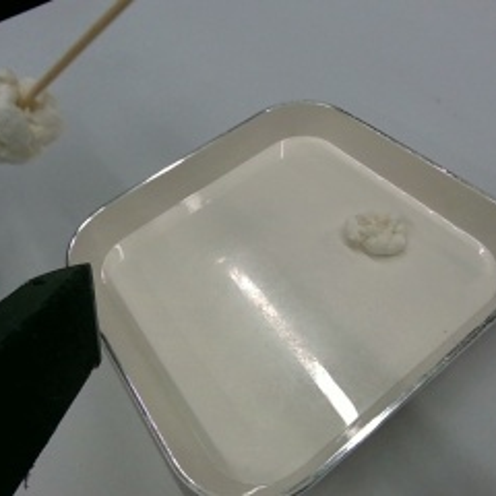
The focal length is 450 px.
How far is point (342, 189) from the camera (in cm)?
21.5
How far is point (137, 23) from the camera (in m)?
0.378
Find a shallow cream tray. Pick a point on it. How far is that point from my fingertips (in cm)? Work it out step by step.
Where the fingertips would meet: pixel (301, 273), depth ≈ 11.2 cm
Shallow cream tray: pixel (280, 335), depth ≈ 17.1 cm
Forward = object depth - fingertip depth = 17.1 - 11.2 = 5.9 cm
Right of the fingertips ≈ -0.3 cm
Down from the fingertips ≈ 2.7 cm
Distance = √(forward² + right² + down²) = √(5.9² + (-0.3)² + 2.7²) = 6.5 cm
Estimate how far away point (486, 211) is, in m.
0.176
